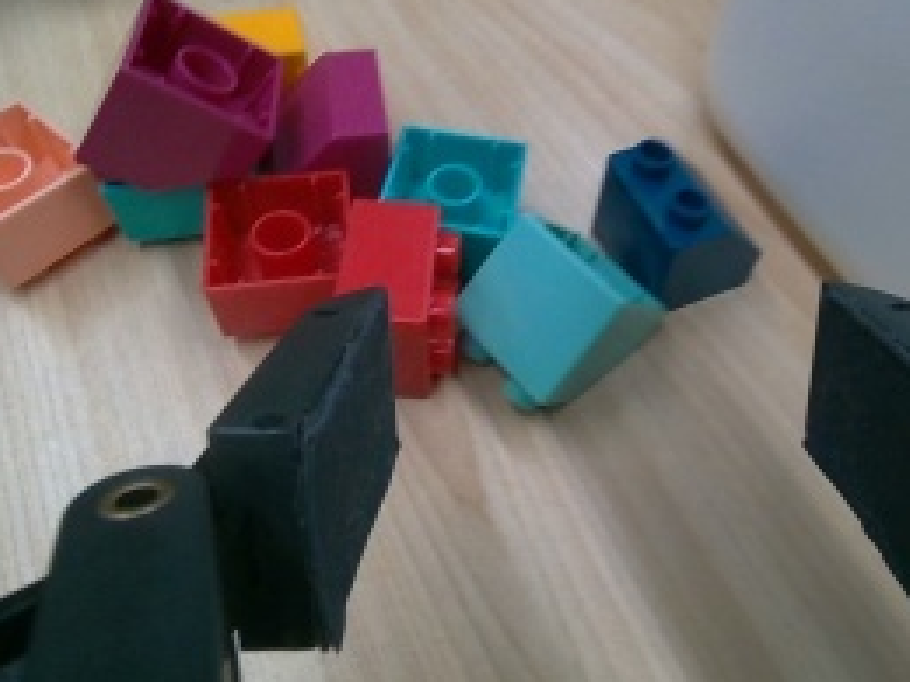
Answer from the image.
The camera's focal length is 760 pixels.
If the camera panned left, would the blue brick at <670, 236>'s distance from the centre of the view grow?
yes

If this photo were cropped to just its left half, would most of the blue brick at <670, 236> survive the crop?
no

